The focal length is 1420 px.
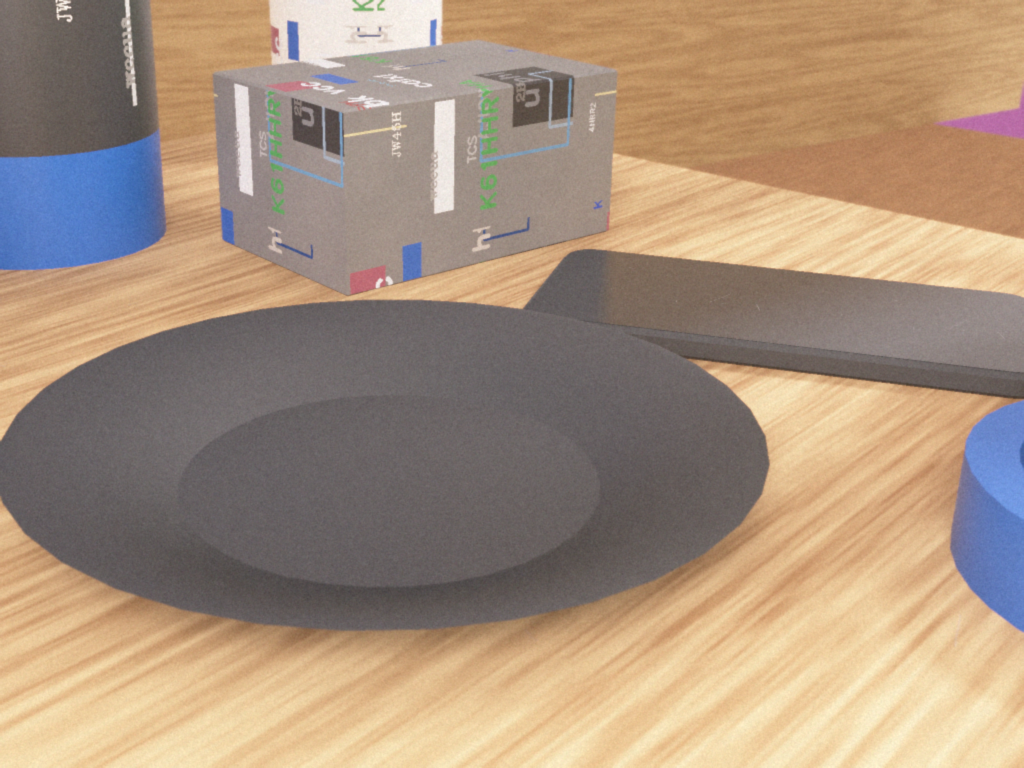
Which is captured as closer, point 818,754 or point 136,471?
point 818,754

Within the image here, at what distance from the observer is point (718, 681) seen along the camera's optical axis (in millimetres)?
277

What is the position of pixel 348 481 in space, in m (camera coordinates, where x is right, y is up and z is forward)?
(-0.040, -0.024, 0.343)

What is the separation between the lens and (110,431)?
0.347m

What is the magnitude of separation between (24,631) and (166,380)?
0.335ft

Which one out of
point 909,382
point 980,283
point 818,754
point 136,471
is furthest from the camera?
point 980,283

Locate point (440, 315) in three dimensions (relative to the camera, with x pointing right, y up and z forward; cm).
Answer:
(-2.1, 2.0, 41.6)

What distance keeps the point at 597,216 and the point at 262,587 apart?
29.6cm

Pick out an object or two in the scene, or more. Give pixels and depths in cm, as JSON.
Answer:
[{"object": "box", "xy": [412, 160], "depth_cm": 47.8}]

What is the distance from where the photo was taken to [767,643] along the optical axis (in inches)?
11.41

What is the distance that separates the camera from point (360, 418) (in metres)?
0.377

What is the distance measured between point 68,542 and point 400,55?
308 mm

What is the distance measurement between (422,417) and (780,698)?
14.0 cm

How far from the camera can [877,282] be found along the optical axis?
0.480m

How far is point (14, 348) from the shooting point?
42.7 centimetres

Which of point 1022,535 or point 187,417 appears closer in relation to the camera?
point 1022,535

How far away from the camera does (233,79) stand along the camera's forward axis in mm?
497

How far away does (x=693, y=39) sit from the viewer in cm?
423.0
